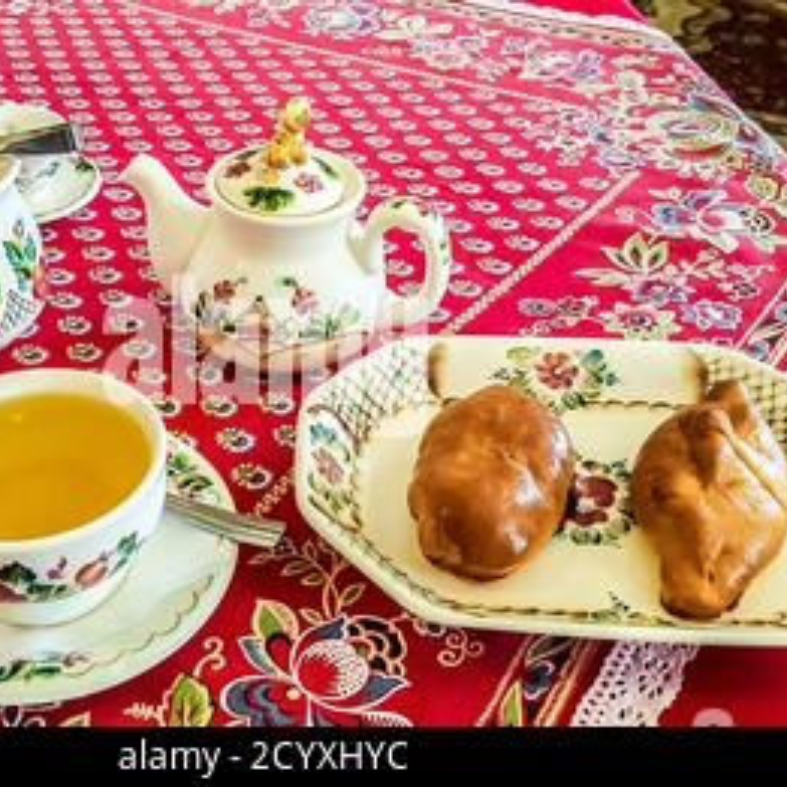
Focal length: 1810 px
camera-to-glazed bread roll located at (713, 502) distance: 72.4 cm
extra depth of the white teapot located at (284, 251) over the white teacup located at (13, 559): 16.3 cm
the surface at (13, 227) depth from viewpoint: 84.7 cm
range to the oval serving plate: 76.1 cm
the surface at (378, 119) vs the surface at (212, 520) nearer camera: the surface at (212, 520)
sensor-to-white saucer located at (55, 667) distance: 69.4 cm
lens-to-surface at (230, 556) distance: 74.5 cm
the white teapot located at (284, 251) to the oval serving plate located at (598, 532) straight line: 19.3 cm
